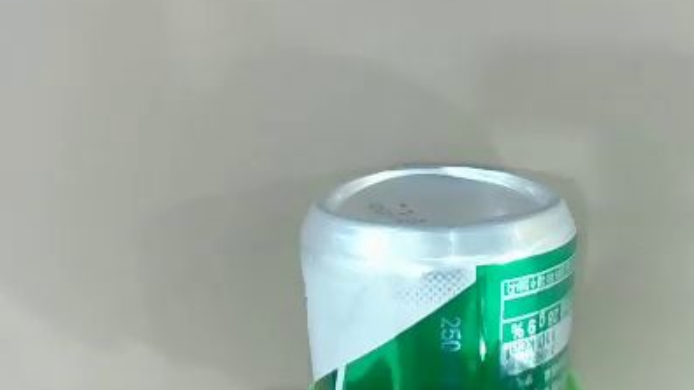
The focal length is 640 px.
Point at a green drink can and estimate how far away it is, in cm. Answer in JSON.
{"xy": [438, 267], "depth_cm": 9.3}
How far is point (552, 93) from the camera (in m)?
0.13
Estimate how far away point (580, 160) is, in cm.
13.4
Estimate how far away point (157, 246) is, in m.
0.15
